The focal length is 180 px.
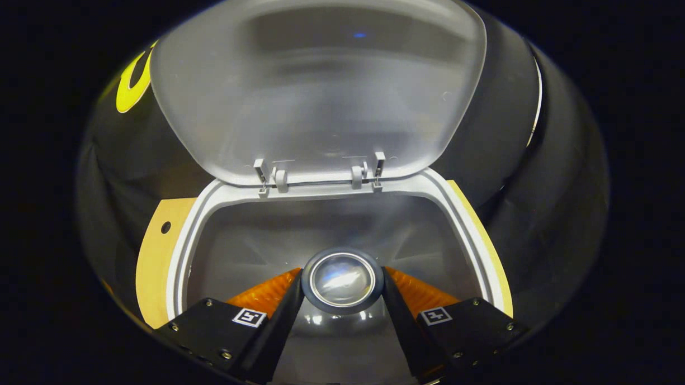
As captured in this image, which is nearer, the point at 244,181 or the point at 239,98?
the point at 239,98

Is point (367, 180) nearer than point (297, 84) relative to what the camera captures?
No

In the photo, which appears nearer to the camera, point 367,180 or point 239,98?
point 239,98

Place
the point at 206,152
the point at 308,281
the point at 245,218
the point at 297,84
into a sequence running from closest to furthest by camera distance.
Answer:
the point at 297,84 → the point at 206,152 → the point at 308,281 → the point at 245,218

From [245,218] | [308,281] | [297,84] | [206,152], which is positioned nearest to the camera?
[297,84]

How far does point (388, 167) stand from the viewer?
0.128 meters

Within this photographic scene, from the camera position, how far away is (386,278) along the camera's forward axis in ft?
0.396

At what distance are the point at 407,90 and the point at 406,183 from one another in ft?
0.261

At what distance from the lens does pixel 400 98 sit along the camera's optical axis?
8.0cm

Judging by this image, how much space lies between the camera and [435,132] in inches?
3.91

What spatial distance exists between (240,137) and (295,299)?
128mm

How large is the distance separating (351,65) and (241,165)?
0.102 m

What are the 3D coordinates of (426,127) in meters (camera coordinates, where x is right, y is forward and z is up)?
(0.052, 0.096, 0.046)

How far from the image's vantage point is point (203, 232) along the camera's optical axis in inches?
4.05

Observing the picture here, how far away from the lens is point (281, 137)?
9.9 centimetres

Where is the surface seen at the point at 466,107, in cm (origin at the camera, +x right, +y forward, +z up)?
(7.6, 8.0, 6.0)

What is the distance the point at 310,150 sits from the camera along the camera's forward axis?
0.365 feet

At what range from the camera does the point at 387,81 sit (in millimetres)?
72

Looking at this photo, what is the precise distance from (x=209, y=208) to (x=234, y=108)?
0.087 m

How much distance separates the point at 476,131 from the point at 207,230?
1.997 feet

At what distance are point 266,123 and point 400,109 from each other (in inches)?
2.96

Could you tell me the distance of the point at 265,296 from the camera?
90 mm

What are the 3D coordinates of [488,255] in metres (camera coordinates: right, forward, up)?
(0.087, 0.075, -0.042)
